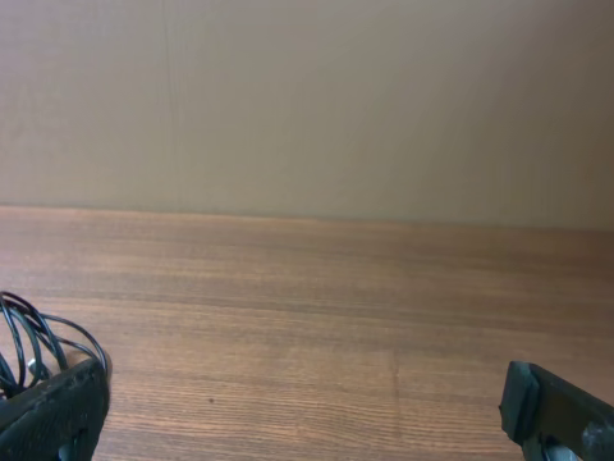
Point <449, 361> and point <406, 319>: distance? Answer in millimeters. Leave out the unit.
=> 65
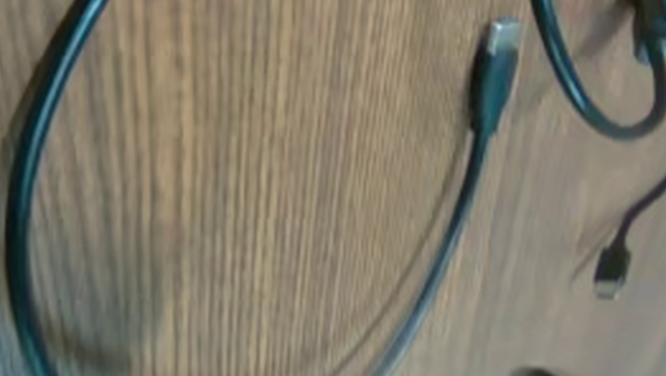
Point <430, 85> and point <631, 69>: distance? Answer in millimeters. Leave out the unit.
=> 126
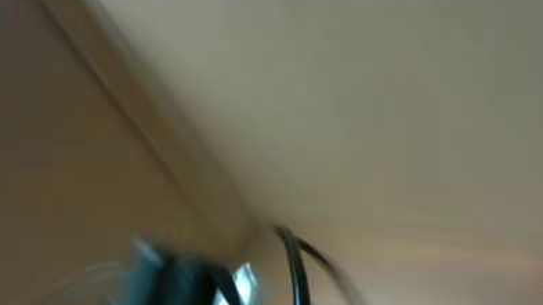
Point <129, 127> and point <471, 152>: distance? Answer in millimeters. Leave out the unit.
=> 671
